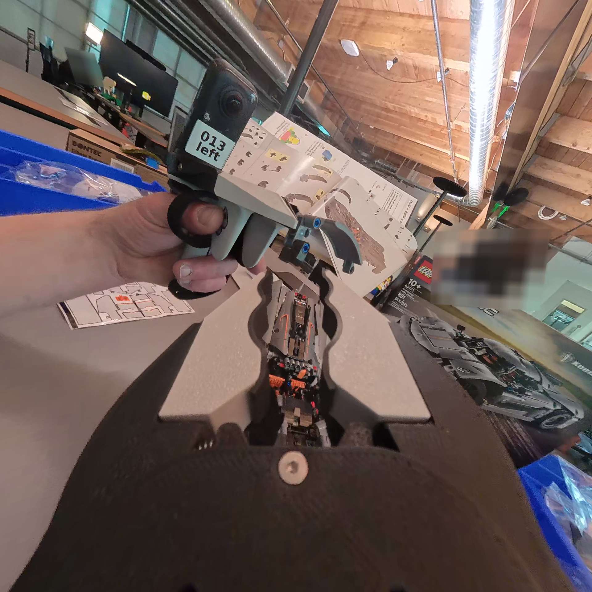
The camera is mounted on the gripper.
What's the depth of the sticker sheet near (x=125, y=304) in this frame in centimeters? Roughly is fine. Format: JSON
=> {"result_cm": 35}
What's the spatial distance between the open instruction booklet near (x=320, y=179) and the spot at pixel (x=578, y=220) in centimeters? Roughly is fine. Format: JSON
=> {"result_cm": 683}
What depth would a depth sensor at the camera report for the open instruction booklet near (x=320, y=179) in centimeters? Roughly is fine. Format: JSON
=> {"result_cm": 57}
What distance separates the spot at pixel (x=188, y=396) from the sticker sheet near (x=125, y=304) in centimeters? Roughly is fine. Format: JSON
=> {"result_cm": 35}
